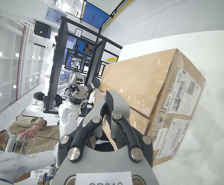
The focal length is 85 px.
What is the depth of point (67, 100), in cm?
41.7
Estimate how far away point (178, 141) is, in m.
0.21
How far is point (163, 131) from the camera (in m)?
0.16
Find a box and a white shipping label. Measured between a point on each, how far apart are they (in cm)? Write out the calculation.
Box: at (140, 79), depth ~ 18.4 cm
White shipping label: at (181, 84), depth ~ 15.3 cm
Gap in the image plane ~ 7.1 cm
Depth gap = 18.4 - 15.3 = 3.1 cm
Distance = sqrt(gap in the image plane**2 + depth gap**2) = sqrt(7.1**2 + 3.1**2) = 7.7 cm
